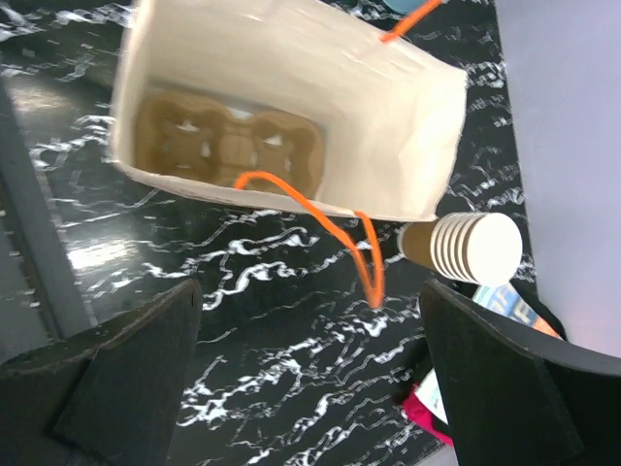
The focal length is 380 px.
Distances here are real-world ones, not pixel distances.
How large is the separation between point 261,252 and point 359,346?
0.208 metres

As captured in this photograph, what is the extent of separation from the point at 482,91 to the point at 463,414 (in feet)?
2.123

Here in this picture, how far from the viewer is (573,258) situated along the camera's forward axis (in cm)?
63.7

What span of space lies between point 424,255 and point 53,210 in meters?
0.446

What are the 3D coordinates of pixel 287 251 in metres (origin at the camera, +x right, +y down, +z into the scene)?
(-0.036, 0.020, 0.512)

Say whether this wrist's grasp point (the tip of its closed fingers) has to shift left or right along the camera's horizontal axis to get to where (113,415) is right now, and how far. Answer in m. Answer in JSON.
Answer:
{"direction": "left", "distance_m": 0.042}

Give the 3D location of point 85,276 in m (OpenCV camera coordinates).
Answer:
(-0.254, 0.043, 0.419)

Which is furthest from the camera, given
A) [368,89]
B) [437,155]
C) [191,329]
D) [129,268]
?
[129,268]

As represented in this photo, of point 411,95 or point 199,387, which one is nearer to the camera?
point 411,95

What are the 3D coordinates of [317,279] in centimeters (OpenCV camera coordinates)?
(0.5, 5.9, 53.2)

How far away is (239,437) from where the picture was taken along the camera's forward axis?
50.2 cm

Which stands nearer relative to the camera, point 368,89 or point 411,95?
point 411,95

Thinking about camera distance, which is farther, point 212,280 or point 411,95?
point 212,280

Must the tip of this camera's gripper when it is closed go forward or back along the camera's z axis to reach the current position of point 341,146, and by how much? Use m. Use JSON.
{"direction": "forward", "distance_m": 0.272}

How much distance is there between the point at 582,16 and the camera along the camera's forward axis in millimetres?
524

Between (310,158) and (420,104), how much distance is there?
7.52 inches

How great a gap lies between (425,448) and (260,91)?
2.001 feet

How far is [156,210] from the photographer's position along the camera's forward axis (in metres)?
0.443

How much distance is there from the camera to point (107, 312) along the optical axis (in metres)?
0.430

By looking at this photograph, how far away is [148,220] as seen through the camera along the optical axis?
441 mm

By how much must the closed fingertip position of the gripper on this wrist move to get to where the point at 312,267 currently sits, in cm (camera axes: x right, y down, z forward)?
(0.0, 2.3, 37.8)

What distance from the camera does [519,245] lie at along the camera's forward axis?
46.5 cm

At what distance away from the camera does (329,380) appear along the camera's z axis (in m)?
0.550

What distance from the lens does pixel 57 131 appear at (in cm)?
40.0

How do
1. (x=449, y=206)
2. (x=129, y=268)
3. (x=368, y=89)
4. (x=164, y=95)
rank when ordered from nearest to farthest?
(x=368, y=89), (x=164, y=95), (x=129, y=268), (x=449, y=206)

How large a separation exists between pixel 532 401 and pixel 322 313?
0.474 meters

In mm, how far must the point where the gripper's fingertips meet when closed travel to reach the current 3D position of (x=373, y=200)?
225
